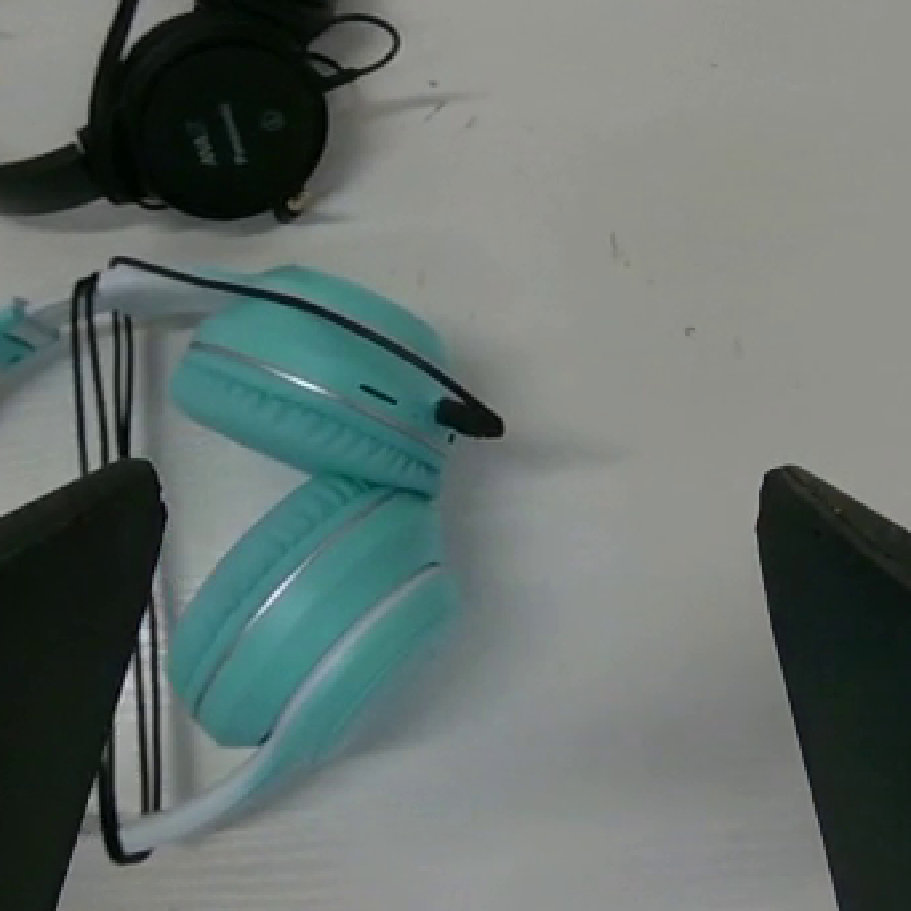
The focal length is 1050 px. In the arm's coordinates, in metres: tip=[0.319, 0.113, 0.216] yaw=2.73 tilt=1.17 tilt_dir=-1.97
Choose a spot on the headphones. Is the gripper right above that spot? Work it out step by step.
Headphones: pixel (209, 121)
Where the gripper would land: (499, 593)
Offset right in the image ~ -0.093 m
Offset up in the image ~ 0.145 m
Image right, in the arm's axes = (cos(yaw), sin(yaw)) = (cos(2.73), sin(2.73)) = (-0.916, 0.400)
Image up, in the arm's axes = (-sin(yaw), cos(yaw)) = (-0.400, -0.916)
Move = offset right * image right + offset up * image up = -0.093 * (-0.916, 0.400) + 0.145 * (-0.400, -0.916) = (0.027, -0.170) m
Target = tip + move = (0.319, 0.113) + (0.027, -0.170) = (0.346, -0.057) m
Distance to move = sqrt(0.027**2 + (-0.170)**2) = 0.172 m
Lined up (within 0.02 m)? 0.172 >= 0.02, so no
